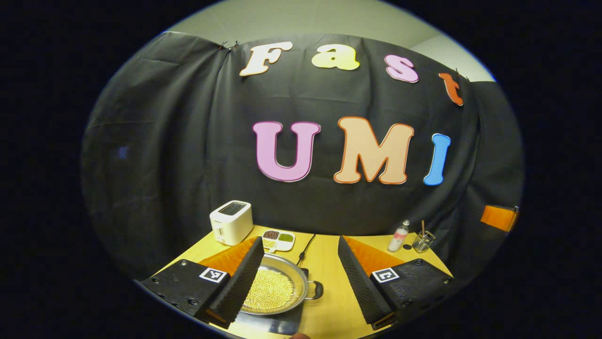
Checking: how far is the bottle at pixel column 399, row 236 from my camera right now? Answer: 0.477 m
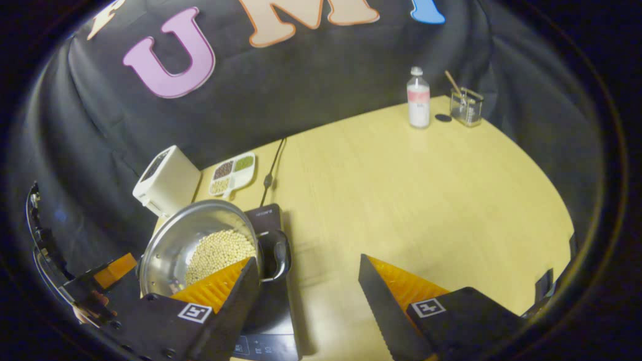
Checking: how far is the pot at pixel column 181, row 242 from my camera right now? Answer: 0.285 m
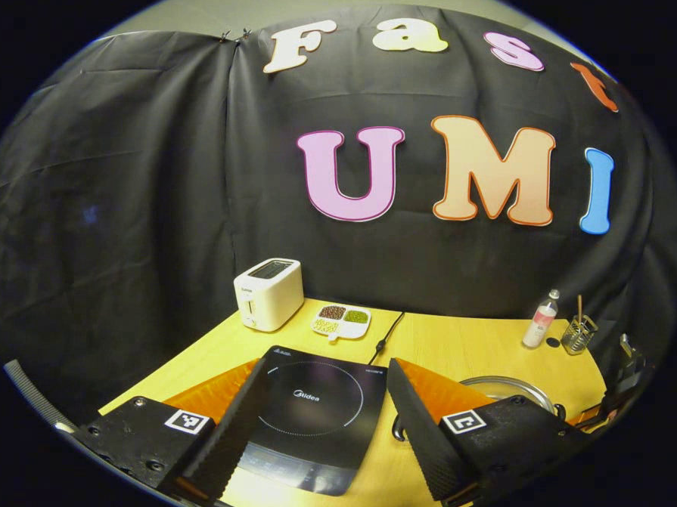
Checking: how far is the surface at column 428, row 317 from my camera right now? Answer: 0.670 m
